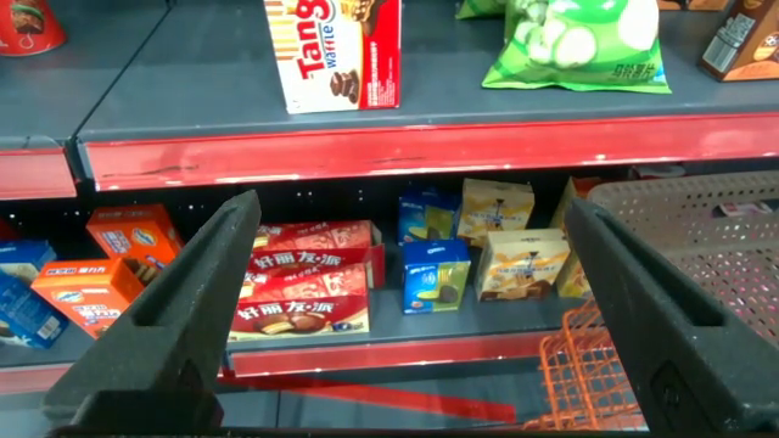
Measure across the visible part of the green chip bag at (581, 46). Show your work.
Actual size: about 12.9 cm
Endpoints: (505, 46), (659, 46)
Apparent size = 659 - 505 = 154 px
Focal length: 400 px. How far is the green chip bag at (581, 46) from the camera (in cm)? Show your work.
Distance = focal length * actual size / apparent size = 400 * 12.9 / 154 = 33.5 cm
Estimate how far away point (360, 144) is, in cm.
30.8
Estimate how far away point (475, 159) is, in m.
0.319
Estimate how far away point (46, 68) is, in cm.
38.0
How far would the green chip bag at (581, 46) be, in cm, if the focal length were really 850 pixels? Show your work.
Distance = focal length * actual size / apparent size = 850 * 12.9 / 154 = 71.2 cm
